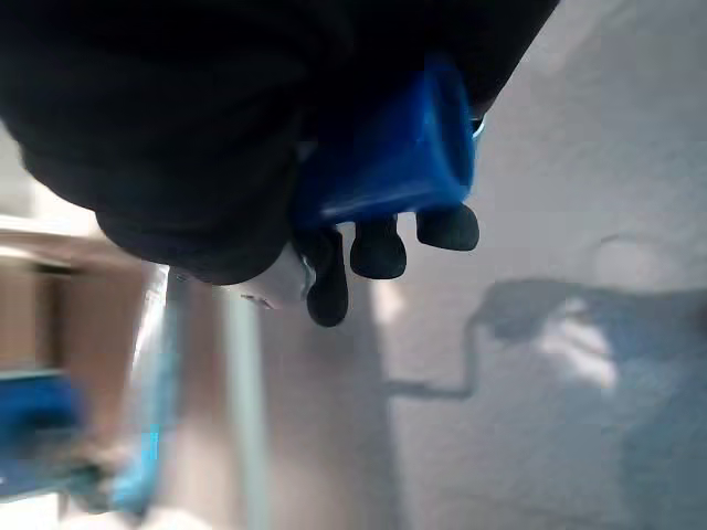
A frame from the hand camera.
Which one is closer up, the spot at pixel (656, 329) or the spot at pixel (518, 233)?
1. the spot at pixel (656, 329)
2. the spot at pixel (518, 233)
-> 1.
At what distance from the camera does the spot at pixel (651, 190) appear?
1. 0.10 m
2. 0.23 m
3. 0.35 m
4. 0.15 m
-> 3.
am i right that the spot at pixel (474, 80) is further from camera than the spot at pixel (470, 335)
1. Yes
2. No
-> 2.
